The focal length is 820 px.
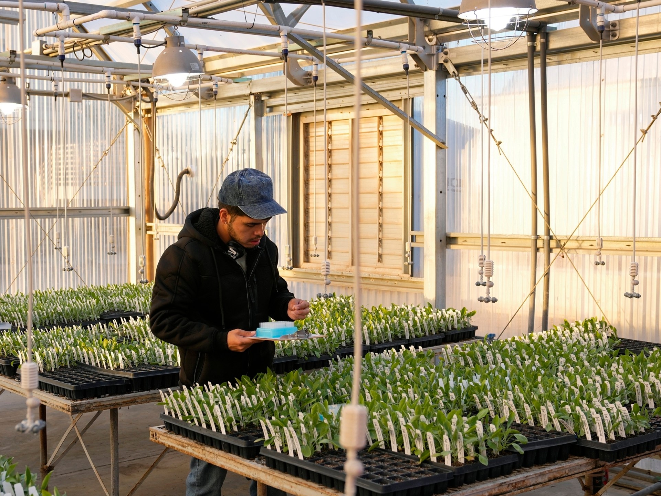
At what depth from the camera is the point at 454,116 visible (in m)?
6.40

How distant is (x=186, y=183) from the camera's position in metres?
9.34

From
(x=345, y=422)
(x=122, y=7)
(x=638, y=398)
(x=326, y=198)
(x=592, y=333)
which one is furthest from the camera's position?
(x=122, y=7)

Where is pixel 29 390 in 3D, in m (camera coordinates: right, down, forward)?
(-0.73, 0.35, 2.01)

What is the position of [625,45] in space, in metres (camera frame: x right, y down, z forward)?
(1.91, -1.31, 5.29)

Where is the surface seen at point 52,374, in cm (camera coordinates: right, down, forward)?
(-144, 66, 429)

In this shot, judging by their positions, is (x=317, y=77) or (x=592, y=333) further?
(x=317, y=77)

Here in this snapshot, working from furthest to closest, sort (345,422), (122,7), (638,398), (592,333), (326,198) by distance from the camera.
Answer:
(122,7), (326,198), (592,333), (638,398), (345,422)

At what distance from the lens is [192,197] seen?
9243 mm

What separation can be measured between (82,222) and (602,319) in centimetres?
641

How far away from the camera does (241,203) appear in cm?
304

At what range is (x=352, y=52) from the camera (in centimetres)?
702

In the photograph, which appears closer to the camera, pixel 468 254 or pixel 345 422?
pixel 345 422

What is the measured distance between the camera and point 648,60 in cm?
521

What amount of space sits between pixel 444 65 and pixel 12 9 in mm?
4787

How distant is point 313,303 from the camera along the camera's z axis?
6352mm

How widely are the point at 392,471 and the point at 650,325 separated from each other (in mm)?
3312

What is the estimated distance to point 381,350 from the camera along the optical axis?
198 inches

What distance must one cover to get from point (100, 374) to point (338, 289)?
3590 millimetres

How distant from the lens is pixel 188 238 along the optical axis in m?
3.18

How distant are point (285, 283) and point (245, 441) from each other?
0.88 m

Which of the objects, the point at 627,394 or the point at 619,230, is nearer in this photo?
the point at 627,394

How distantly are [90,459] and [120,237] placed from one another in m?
5.91
